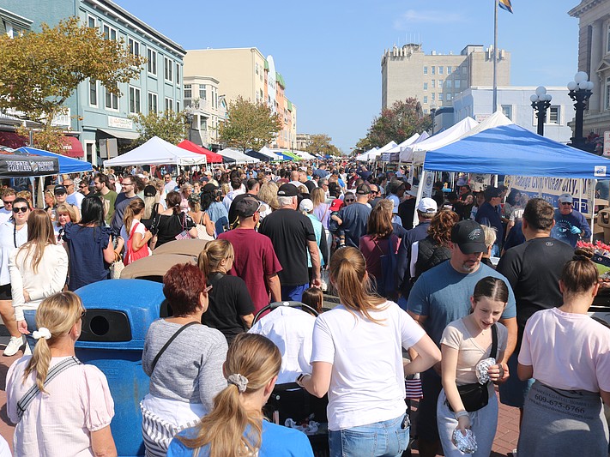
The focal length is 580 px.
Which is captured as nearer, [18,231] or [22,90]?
[18,231]

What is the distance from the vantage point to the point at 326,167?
1491 inches

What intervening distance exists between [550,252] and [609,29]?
58729mm

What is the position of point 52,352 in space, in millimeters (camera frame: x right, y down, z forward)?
(-1240, 611, 2833)

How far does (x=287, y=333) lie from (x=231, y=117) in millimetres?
50468

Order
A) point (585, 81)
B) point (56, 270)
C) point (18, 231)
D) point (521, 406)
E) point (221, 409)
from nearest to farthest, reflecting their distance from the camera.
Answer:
point (221, 409) < point (521, 406) < point (56, 270) < point (18, 231) < point (585, 81)

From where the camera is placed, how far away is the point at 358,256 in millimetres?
3205

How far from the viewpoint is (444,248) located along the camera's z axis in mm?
5131

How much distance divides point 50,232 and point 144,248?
2226 millimetres

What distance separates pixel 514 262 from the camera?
14.9 feet

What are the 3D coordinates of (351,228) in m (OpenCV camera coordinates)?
(0.66, 0.00, 8.33)

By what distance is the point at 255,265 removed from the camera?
5540 millimetres

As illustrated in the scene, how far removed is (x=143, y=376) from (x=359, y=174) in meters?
23.8

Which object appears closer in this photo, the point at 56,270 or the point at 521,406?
the point at 521,406

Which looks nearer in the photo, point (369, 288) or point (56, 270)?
point (369, 288)

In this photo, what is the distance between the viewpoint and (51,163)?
35.5ft

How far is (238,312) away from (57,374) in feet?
5.34

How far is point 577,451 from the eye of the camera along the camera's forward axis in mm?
3241

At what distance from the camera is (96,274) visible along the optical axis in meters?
6.27

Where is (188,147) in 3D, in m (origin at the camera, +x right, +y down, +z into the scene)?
(-3.93, -2.75, 19.51)

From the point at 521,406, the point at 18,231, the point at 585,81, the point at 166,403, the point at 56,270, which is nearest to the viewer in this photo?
the point at 166,403

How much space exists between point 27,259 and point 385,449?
3.82 m

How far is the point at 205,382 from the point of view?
296cm
